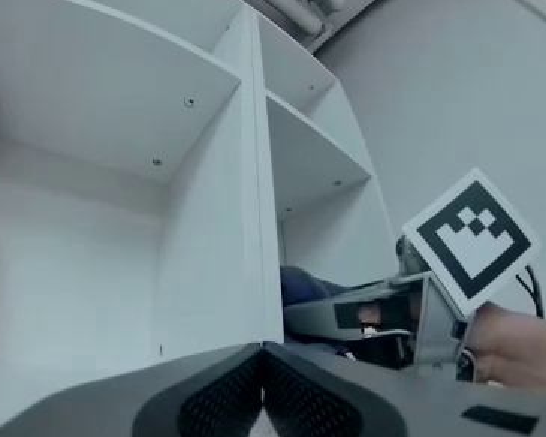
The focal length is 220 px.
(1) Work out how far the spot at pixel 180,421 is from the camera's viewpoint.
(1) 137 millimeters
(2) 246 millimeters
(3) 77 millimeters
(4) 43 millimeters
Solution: 4
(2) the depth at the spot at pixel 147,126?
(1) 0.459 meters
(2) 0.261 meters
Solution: 2
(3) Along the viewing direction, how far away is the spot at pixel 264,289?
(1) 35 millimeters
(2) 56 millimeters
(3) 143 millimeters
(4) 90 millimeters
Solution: 3
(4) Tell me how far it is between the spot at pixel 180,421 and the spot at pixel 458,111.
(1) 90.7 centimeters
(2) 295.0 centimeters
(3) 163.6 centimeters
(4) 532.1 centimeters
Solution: 1
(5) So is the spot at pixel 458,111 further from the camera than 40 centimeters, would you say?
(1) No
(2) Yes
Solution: 2
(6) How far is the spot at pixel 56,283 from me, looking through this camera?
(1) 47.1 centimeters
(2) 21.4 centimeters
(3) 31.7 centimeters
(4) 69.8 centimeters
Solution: 2
